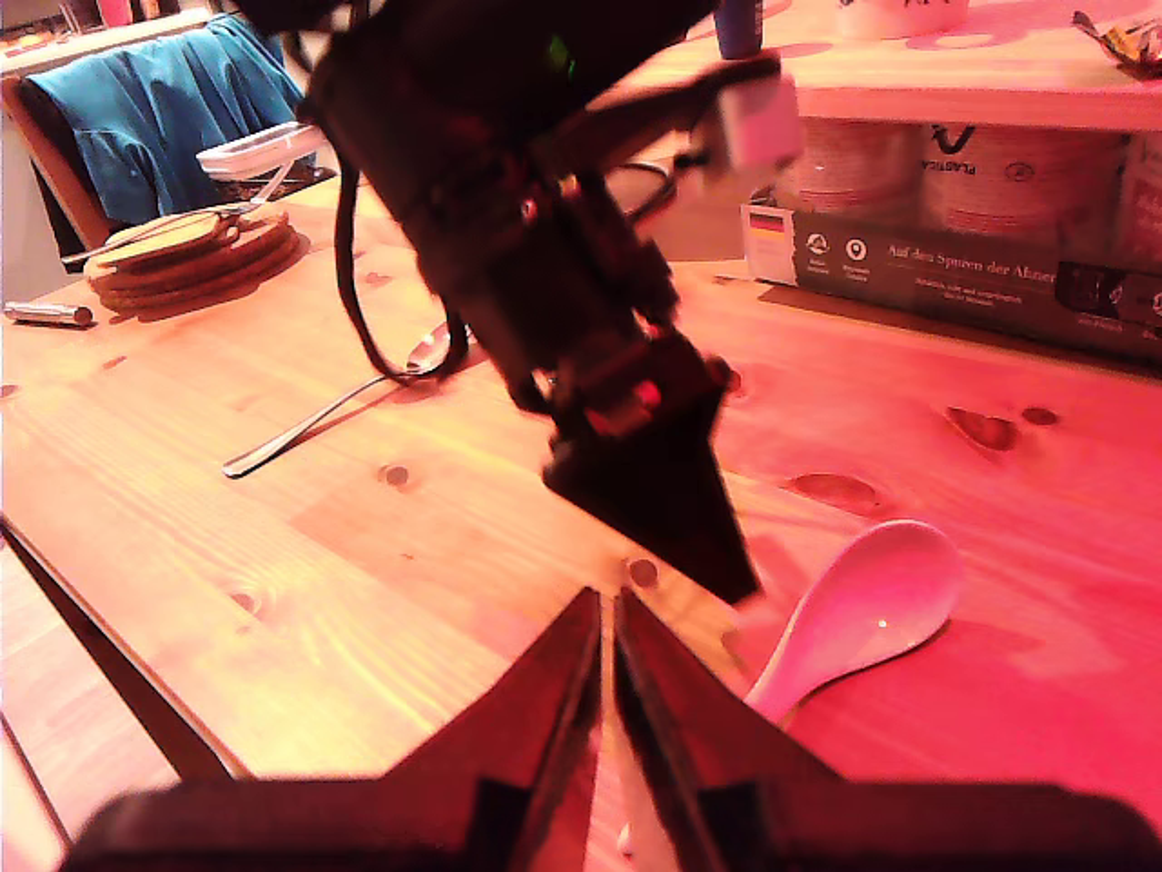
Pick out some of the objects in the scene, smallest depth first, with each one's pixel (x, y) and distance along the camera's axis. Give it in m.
1. white plastic spoon: [897, 582]; 0.297 m
2. wooden shelf: [1012, 62]; 0.400 m
3. cardboard box: [999, 284]; 0.450 m
4. metal spoon: [434, 346]; 0.549 m
5. round wooden coaster: [164, 237]; 0.741 m
6. silver metal cylinder: [33, 313]; 0.764 m
7. round wooden coaster: [255, 235]; 0.768 m
8. round wooden coaster: [280, 257]; 0.786 m
9. clear plastic container: [256, 155]; 0.905 m
10. blue cloth: [140, 117]; 1.182 m
11. wooden chair: [64, 175]; 1.182 m

